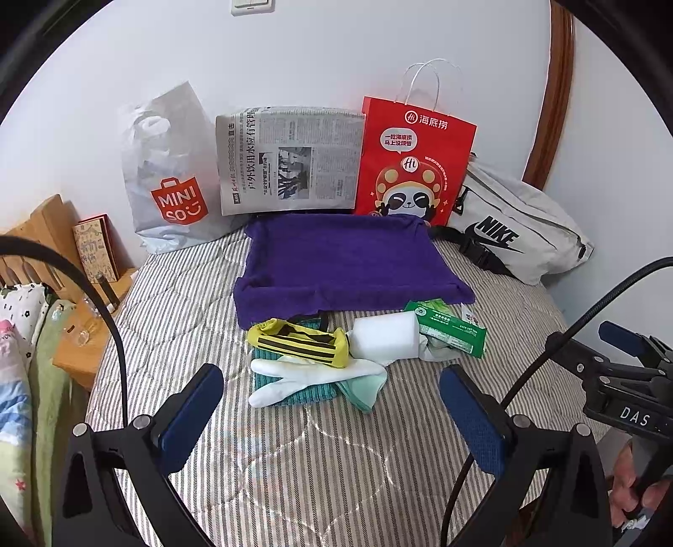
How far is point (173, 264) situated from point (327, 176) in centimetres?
33.8

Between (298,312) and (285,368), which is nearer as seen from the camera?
(285,368)

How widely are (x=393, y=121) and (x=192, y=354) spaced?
50.3 centimetres

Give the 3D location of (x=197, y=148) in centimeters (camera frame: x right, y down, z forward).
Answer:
(-20.9, -22.3, 31.6)

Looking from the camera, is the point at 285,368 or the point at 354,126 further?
the point at 354,126

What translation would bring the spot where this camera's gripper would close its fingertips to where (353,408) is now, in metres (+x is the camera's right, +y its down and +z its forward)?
(0.025, 0.100, 0.147)

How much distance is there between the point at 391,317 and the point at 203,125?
40.6cm

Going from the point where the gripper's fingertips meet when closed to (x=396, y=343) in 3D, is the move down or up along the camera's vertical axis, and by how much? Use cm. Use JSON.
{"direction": "down", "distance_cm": 2.5}

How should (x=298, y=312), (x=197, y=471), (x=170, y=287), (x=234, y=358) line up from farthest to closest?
(x=170, y=287)
(x=298, y=312)
(x=234, y=358)
(x=197, y=471)

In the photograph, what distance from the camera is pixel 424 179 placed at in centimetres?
46.7

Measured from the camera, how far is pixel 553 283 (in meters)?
0.535

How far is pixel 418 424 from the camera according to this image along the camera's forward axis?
26.5cm

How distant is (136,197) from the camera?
1.096 feet

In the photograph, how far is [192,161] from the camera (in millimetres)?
320

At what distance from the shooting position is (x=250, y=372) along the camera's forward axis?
30.1cm

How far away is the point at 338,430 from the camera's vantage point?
0.846 feet

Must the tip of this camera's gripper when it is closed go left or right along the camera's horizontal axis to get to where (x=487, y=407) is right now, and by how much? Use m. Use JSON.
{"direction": "right", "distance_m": 0.055}

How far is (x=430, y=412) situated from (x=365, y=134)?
18.04 inches

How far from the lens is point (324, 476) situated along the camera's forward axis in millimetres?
219

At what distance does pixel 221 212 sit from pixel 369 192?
0.292 m

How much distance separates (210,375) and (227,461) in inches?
7.96

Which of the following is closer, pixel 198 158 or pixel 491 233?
pixel 198 158

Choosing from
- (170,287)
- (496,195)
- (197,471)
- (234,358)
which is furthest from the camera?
(496,195)

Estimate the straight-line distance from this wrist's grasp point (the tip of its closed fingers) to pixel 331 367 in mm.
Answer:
143

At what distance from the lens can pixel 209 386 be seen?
3.63 inches

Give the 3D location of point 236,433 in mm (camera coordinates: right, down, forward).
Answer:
(-106, 157, 241)

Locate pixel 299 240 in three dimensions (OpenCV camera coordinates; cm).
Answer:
(-6.1, -9.7, 47.7)
